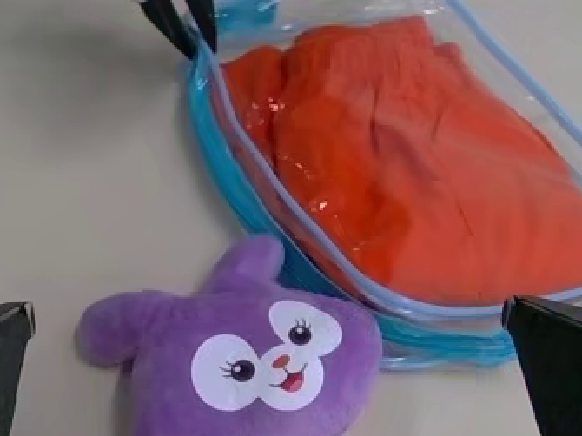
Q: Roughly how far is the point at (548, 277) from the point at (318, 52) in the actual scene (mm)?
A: 160 millimetres
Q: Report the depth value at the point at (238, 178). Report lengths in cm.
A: 30.1 centimetres
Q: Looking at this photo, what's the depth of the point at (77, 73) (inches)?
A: 14.2 inches
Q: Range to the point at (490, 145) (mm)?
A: 341 millimetres
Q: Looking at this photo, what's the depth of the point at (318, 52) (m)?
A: 0.359 metres
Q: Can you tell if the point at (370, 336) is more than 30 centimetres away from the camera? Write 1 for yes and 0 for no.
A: 0
